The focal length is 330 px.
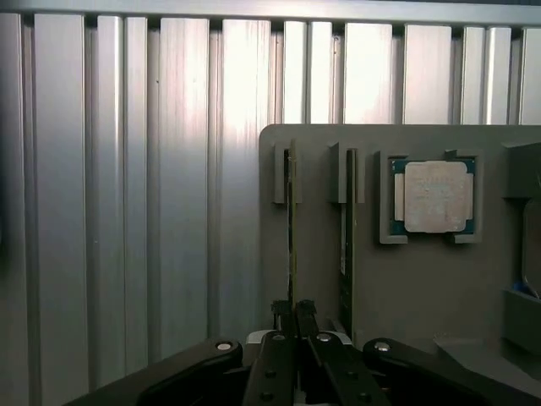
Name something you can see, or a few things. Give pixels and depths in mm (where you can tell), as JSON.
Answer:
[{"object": "ram", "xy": [292, 220]}, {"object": "square silver CPU chip", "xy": [434, 196], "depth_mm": 199}, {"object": "desk", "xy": [126, 211], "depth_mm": 218}, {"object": "flat grey holder", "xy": [405, 288], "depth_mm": 215}]

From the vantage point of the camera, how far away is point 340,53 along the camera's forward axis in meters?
0.22

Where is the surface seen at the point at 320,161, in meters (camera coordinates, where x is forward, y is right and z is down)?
(0.211, 0.032, -0.029)

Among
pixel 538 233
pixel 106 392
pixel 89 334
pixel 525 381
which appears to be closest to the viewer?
pixel 106 392

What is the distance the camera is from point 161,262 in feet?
0.72

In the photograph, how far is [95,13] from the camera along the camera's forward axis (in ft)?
0.70

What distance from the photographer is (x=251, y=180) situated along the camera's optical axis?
0.22 m

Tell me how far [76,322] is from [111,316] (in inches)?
0.91

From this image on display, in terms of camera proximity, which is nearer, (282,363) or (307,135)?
(282,363)

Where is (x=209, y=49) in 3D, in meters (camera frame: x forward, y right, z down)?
(0.221, -0.040, -0.105)

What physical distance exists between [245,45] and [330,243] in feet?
0.46

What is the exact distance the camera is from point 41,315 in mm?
218

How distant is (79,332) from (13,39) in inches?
7.66

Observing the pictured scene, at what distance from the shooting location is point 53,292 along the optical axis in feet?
0.71

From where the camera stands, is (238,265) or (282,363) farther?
(238,265)

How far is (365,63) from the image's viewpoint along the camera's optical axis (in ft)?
0.71

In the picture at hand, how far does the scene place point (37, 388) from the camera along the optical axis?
8.68 inches

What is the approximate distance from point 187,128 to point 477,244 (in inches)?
8.02
